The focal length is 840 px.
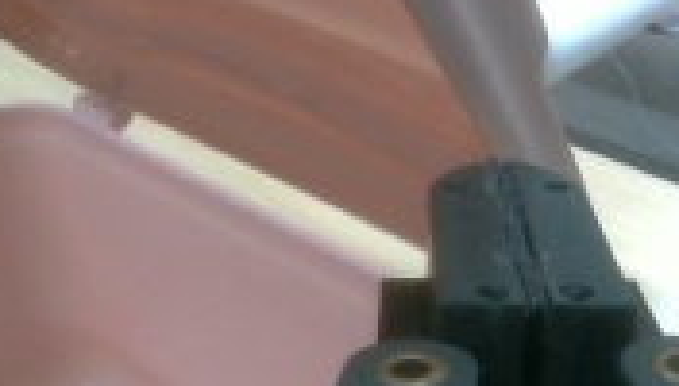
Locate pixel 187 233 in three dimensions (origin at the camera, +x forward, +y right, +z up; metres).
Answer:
(0.287, -0.050, -0.013)

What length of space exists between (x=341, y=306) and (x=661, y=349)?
0.600 ft

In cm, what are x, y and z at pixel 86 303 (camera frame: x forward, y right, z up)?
(34.2, -9.8, -4.3)

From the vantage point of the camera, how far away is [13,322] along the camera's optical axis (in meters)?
0.331

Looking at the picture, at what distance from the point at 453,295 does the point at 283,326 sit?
201 mm

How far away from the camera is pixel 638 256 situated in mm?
418

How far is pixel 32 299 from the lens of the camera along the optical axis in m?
0.333

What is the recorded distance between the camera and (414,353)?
0.072m

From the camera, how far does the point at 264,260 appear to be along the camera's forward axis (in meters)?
0.265

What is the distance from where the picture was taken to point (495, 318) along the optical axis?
0.252ft

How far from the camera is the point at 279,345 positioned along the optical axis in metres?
0.281

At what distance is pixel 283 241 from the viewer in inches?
10.04

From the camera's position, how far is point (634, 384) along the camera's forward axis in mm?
67

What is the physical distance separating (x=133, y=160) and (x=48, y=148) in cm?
4.0

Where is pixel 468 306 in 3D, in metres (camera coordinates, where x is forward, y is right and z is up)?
(0.077, 0.012, -0.010)
